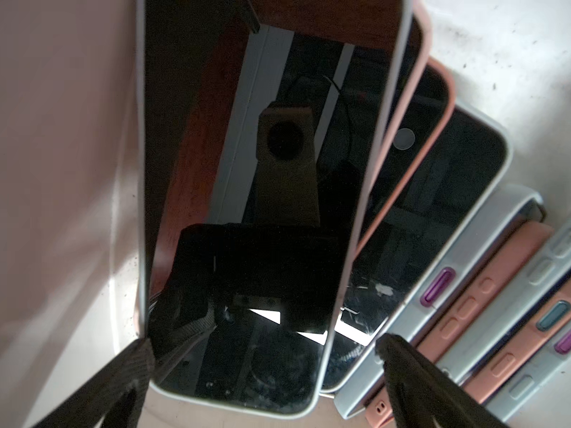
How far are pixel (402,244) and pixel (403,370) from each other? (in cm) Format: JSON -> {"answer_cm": 4.8}
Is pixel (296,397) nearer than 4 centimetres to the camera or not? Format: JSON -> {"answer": false}
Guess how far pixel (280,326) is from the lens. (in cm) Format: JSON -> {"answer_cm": 9.3}
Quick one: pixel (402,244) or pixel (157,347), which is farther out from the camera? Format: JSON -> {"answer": "pixel (402,244)"}
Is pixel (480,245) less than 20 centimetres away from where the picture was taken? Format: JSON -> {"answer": true}
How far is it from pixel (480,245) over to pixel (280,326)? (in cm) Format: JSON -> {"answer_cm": 9.2}
